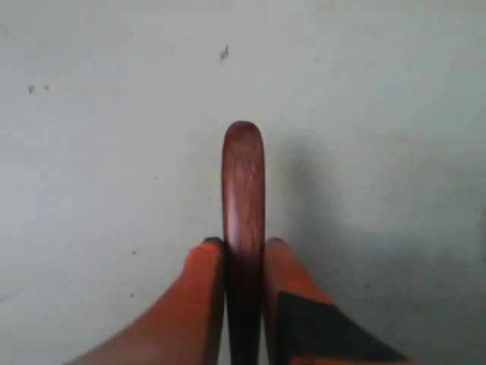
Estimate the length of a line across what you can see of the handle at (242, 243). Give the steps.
Actual size: about 1.0 cm
Endpoints: (227, 243), (263, 243)
Size in pixels = 263 - 227 = 36 px
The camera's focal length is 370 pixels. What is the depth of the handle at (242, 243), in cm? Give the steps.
Depth = focal length * actual size / size in pixels = 370 * 1.0 / 36 = 10.3 cm
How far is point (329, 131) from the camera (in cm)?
16.6
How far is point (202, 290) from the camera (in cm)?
8.4
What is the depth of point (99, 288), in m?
0.155
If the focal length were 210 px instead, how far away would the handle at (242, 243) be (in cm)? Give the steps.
Depth = focal length * actual size / size in pixels = 210 * 1.0 / 36 = 5.8 cm
